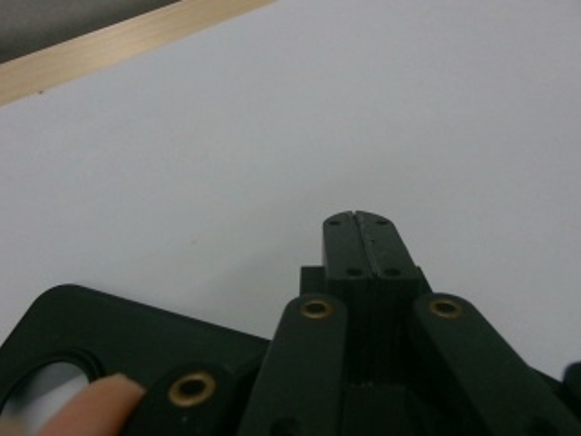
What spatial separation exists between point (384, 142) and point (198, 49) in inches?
5.96

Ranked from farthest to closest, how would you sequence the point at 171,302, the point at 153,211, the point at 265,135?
the point at 265,135, the point at 153,211, the point at 171,302

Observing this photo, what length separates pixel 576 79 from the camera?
21.6cm

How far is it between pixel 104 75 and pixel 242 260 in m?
0.18

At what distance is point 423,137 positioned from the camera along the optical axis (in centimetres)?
20.2

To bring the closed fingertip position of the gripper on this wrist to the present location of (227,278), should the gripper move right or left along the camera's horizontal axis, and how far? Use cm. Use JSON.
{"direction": "left", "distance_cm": 4.6}

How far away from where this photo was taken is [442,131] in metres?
0.20

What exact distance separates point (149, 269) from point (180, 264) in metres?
0.01

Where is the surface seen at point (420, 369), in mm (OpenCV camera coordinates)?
(22, 25, 64)

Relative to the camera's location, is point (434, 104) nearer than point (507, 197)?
No

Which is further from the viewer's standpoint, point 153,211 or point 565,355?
point 153,211

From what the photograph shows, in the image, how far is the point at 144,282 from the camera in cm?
17.2

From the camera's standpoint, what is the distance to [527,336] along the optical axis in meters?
0.14

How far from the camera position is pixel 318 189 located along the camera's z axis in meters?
0.19

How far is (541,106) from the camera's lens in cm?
20.6

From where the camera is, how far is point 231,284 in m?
0.17

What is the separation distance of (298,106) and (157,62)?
110mm

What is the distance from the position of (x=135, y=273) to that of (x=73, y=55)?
23.6 centimetres

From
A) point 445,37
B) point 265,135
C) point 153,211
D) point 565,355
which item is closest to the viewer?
point 565,355

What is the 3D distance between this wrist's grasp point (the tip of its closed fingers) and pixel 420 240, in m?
0.07

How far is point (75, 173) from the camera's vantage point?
216 mm

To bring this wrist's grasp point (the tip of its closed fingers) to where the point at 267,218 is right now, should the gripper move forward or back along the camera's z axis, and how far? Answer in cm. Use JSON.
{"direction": "forward", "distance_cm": 7.2}

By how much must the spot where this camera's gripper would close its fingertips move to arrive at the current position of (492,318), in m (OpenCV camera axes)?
(0.058, 0.032, 0.033)

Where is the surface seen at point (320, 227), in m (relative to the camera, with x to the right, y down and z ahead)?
(0.014, 0.004, 0.178)

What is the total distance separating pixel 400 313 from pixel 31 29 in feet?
6.75

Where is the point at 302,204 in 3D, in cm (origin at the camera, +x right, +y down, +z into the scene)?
(0.6, -0.6, 18.6)

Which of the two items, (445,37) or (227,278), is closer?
(227,278)
